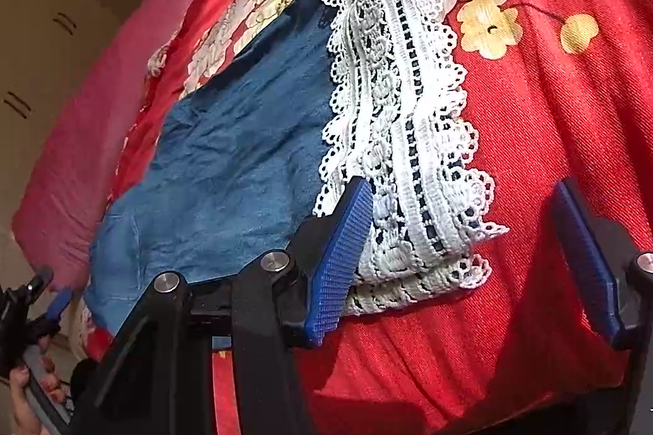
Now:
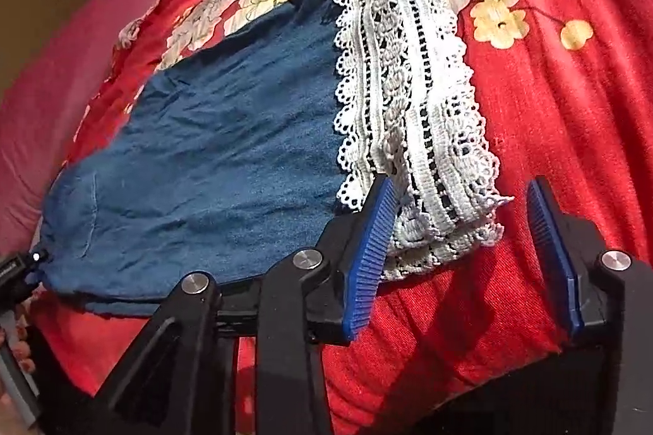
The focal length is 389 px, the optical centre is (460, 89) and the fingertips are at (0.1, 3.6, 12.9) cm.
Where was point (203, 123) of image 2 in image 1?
[220, 148]
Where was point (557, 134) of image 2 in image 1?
[558, 167]
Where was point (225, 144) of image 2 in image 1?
[235, 166]
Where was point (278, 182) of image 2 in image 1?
[284, 202]
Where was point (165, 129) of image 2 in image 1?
[188, 158]
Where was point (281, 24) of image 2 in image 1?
[283, 37]
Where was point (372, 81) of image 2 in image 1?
[363, 87]
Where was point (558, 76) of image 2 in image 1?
[558, 92]
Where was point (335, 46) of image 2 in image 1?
[328, 51]
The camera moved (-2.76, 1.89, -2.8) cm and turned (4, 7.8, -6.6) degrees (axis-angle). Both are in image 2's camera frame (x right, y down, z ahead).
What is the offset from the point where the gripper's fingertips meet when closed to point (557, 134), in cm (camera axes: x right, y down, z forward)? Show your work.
Match in image 1: (558, 167)
Lens distortion: small
With the camera's turn undone = (558, 167) rotated by (-4, -7.8, 6.6) degrees = (493, 201)
Shift in y = 201 - 134 = 67 px
Pixels from centre = 201 - 89 = 112 px
Depth = (focal length × move down - pixels from centre × move ahead) / shift = (389 × 1.89 - 112 × (-2.8)) / 67 = (735.21 - (-313.6)) / 67 = 1048.81 / 67 = 15.7 cm
Right of the camera = (x - centre x) × depth / focal length = (557 - 460) × 15.7 / 389 = 3.9 cm
Down from the camera = (y - centre y) × depth / focal length = (134 - 89) × 15.7 / 389 = 1.8 cm
Offset = (right, down, depth) - fingertips = (3.9, 1.8, 15.7) - (0.1, 3.6, 12.9) = (3.8, -1.8, 2.8) cm
Between the fingers? no
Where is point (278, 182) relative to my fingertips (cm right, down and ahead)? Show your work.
Match in image 1: (284, 202)
Lens distortion: too large to triangulate
Estimated depth ≈ 17.7 cm
Right of the camera ≈ -9.2 cm
Down from the camera ≈ 4.7 cm
Offset = (right, down, depth) - fingertips = (-9.2, 4.7, 17.7) - (0.1, 3.6, 12.9) = (-9.3, 1.1, 4.8) cm
Between the fingers? no
